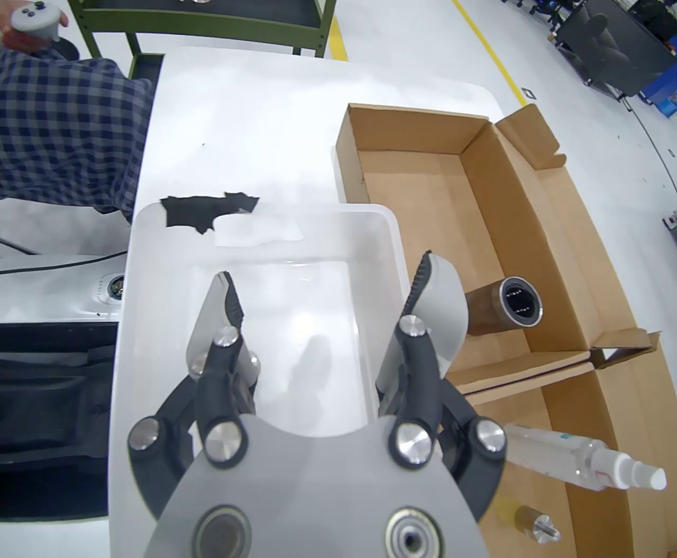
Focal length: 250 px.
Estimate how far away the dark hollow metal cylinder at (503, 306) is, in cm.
24.5
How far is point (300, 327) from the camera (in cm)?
26.6
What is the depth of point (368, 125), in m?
0.32
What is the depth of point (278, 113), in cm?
36.0
